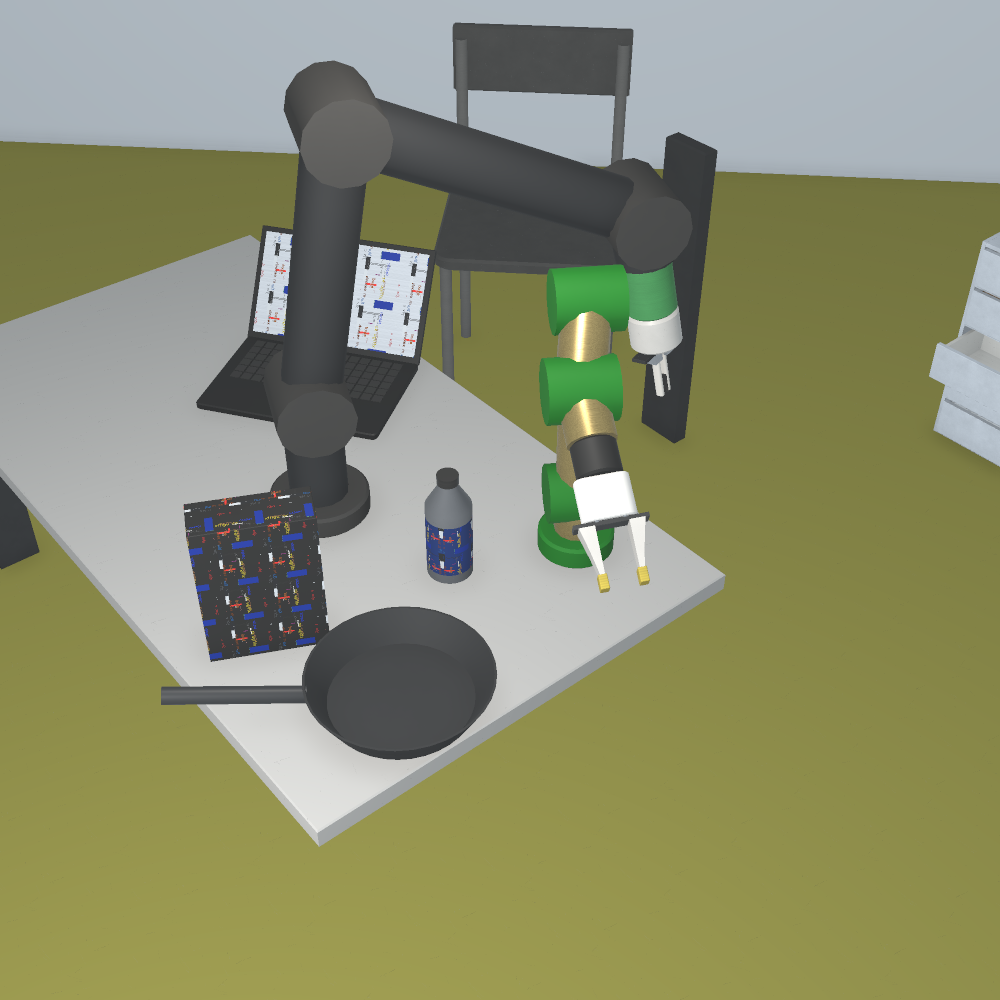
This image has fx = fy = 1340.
In this image, the depth of the bottle at <449, 529> is roughly 6 ft.
The camera is separated from the spot at pixel <964, 422> by 11 ft.
Of the box at <257, 572> and the spot at pixel <630, 104>, the lower depth value goes to the box at <257, 572>.
As the crow flies, the spot at pixel <630, 104> to the pan at <382, 682> is 10 ft.
From the box at <257, 572> to the bottle at <449, 529> it is 1 ft.
